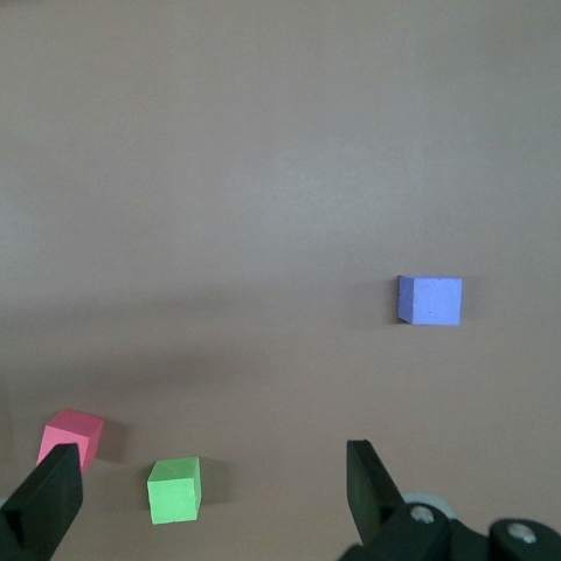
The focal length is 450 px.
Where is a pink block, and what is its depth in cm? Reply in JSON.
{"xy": [71, 427], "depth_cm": 59.3}
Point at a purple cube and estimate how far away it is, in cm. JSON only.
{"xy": [430, 300], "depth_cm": 55.0}
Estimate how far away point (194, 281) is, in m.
0.62
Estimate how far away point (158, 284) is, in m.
0.62
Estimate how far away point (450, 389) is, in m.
0.62
